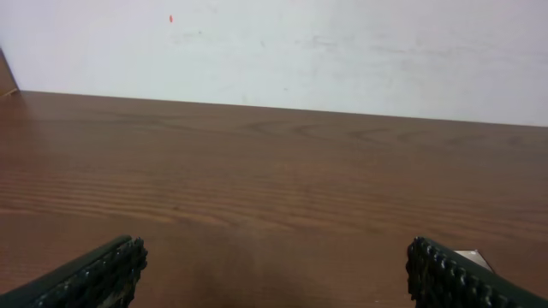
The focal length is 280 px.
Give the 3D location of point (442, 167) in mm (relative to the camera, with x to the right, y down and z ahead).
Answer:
(274, 21, 457)

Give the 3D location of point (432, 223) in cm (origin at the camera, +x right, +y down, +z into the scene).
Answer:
(19.5, 8.6, 34.4)

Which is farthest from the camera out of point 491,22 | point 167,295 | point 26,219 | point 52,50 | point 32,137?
point 52,50

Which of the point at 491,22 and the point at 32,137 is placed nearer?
the point at 32,137

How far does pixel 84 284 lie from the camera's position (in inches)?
2.74

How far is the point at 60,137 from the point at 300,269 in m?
0.441

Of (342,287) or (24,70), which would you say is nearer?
(342,287)

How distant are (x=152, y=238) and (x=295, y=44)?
0.430 meters

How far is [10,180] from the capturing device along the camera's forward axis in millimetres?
355

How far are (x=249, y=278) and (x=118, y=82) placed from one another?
0.523 meters

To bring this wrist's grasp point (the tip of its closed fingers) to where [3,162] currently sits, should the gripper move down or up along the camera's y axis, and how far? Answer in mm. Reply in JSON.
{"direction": "up", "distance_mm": 23}

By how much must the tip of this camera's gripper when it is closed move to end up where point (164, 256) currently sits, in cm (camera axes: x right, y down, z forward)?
(-11.1, 6.9, 18.3)

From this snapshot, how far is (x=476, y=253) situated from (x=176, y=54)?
582 mm

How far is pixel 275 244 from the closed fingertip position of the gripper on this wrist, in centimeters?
21.6

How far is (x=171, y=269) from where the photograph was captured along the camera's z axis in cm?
26.6

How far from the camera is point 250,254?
0.942ft

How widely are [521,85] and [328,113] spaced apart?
1.351ft

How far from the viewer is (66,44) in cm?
54.9

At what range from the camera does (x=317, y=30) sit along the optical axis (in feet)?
1.744

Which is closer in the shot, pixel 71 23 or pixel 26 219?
pixel 26 219

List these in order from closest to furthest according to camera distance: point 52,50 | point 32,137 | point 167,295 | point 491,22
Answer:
point 167,295
point 32,137
point 491,22
point 52,50

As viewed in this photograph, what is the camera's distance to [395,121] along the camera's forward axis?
1.956 feet

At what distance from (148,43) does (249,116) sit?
24.6 centimetres

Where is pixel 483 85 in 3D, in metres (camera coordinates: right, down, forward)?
(0.440, -0.146, 0.585)

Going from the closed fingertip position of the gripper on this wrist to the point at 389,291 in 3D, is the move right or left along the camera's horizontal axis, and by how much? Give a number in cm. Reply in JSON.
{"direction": "right", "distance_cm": 10.9}

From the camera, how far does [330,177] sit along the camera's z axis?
41.1 centimetres

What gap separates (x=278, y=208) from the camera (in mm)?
348
